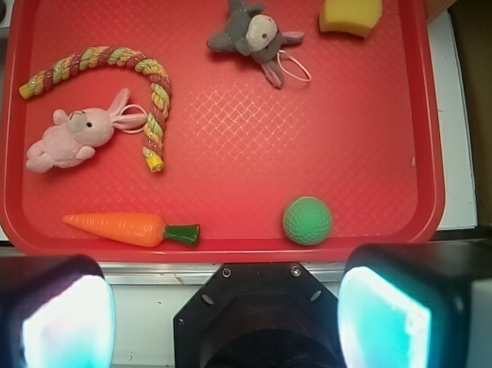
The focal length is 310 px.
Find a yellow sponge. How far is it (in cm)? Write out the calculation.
Pixel: (352, 10)
Edges: (318, 22), (381, 9)
Size in the image = √((381 − 318)² + (22 − 9)²) = 64 px
Actual size ≈ 5.9 cm
Distance from the camera = focal length × actual size ÷ size in the image = 310 × 5.9 ÷ 64 = 28.6 cm
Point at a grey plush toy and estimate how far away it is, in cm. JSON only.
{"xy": [251, 34], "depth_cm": 27.9}
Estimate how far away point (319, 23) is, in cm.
30.2
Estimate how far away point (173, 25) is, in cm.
31.2
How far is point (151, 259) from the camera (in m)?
0.278
